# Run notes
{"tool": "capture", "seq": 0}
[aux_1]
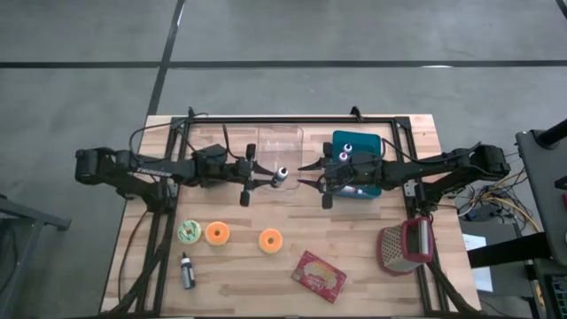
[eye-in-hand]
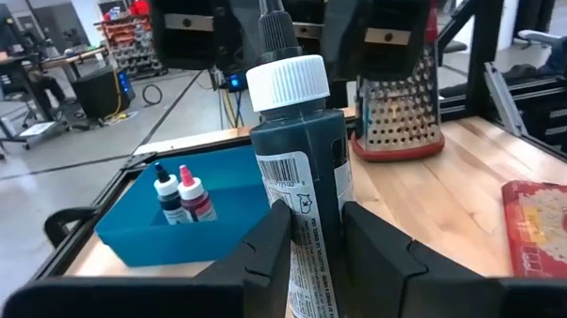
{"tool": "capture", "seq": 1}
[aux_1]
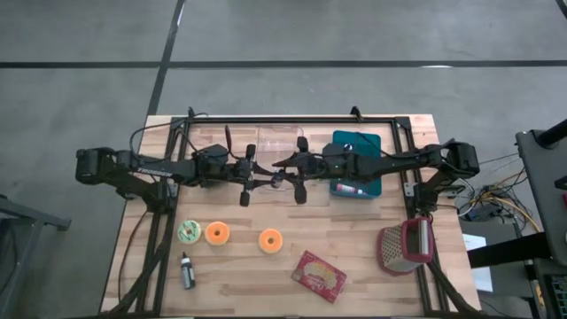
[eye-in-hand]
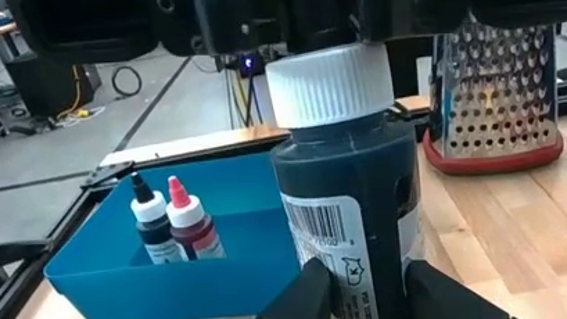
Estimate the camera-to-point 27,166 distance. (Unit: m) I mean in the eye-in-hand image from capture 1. 3.41
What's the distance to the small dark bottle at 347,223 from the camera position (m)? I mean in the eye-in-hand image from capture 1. 0.09
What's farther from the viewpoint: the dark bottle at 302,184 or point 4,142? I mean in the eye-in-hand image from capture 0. point 4,142
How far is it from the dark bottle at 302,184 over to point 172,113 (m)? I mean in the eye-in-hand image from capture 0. 4.06
